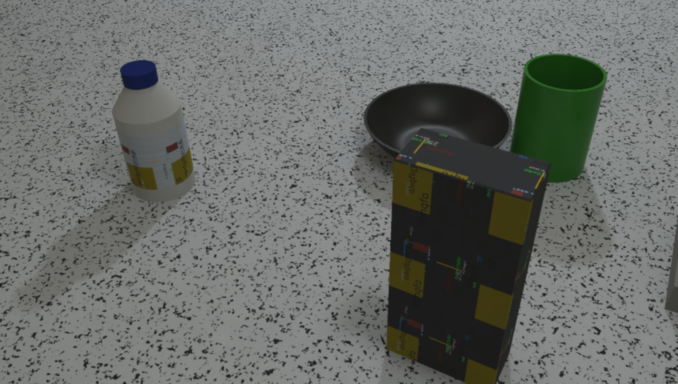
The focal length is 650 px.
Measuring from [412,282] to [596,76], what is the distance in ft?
1.02

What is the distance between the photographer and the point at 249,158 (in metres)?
0.67

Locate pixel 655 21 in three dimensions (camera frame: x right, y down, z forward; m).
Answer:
(0.440, -0.237, 0.911)

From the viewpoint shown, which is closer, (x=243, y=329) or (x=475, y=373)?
(x=475, y=373)

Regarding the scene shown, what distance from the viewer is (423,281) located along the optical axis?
41.4 centimetres

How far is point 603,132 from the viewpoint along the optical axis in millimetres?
692

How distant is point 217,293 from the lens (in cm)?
52.1

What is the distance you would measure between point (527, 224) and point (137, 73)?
35.8 cm

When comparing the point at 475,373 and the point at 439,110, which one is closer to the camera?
the point at 475,373

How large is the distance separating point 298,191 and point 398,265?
0.22 metres

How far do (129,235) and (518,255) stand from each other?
0.36 meters

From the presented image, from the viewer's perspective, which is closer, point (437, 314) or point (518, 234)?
point (518, 234)

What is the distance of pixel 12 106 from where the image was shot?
2.491 ft

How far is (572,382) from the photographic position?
44.8 cm

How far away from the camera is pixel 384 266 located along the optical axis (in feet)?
1.77

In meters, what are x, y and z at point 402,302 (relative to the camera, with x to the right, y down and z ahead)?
(0.042, 0.074, 0.435)

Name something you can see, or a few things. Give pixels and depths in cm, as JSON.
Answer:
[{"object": "mug", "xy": [558, 112], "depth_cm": 57.9}, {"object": "box", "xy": [460, 252], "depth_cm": 38.4}, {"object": "bottle", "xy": [153, 135], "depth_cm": 57.0}, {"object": "bowl", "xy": [436, 114], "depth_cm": 70.7}]

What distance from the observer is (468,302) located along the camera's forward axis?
0.40m
